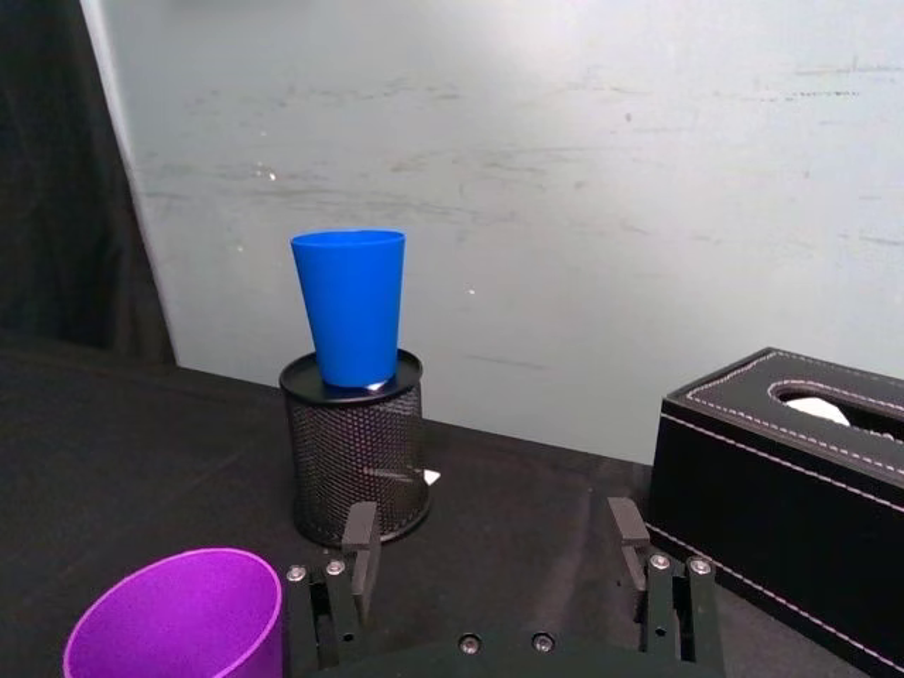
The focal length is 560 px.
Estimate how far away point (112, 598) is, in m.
0.19
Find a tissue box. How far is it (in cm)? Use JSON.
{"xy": [773, 490], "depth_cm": 26.2}
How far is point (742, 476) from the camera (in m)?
0.27
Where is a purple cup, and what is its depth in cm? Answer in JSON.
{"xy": [195, 615], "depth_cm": 20.8}
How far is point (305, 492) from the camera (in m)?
0.33
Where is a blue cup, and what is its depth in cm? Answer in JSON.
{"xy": [349, 269], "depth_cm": 28.4}
